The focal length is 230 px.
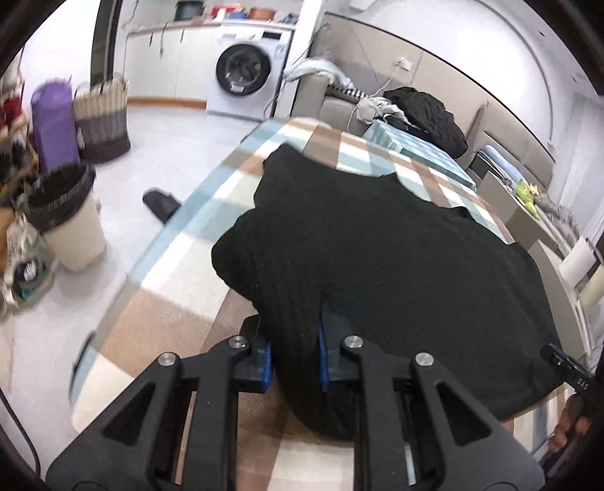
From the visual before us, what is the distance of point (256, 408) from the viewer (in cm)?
10.9

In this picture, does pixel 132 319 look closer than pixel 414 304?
Yes

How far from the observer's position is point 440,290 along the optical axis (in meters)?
0.171

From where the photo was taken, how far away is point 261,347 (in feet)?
0.256

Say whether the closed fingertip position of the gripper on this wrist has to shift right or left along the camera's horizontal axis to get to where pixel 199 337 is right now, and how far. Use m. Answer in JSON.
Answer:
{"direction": "left", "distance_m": 0.059}

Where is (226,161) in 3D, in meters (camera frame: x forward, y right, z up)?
(0.295, -0.089, 0.106)

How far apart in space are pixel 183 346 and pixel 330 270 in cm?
11.7

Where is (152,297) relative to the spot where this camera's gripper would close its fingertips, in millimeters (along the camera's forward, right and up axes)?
(9, -98, -6)

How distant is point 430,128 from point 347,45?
3.844 feet

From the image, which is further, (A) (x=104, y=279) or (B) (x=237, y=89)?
(B) (x=237, y=89)

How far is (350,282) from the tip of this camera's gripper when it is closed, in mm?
57

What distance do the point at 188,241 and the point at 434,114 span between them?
199.7cm

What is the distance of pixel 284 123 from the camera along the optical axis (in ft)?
1.528

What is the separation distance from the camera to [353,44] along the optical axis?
1.601m

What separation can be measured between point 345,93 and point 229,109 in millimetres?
967

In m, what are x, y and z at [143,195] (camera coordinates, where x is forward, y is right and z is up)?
(0.853, -0.646, 0.193)

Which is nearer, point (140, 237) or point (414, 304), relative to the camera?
point (414, 304)

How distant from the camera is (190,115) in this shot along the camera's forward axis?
1.651 m

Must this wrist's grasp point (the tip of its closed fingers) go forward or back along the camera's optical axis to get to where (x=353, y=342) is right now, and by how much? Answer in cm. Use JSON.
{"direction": "back", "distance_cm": 5.6}

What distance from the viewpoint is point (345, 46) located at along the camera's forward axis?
162.5 centimetres

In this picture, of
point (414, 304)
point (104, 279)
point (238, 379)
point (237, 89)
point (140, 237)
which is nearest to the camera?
point (238, 379)

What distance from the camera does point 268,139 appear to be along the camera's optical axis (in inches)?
14.88

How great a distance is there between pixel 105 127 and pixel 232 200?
118.3 centimetres

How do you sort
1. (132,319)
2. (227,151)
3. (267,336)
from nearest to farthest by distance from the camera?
(267,336), (132,319), (227,151)

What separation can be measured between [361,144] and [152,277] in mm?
499

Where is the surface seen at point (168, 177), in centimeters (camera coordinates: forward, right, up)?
(98.8, -59.6, 29.9)

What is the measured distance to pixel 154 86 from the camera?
162.4 centimetres
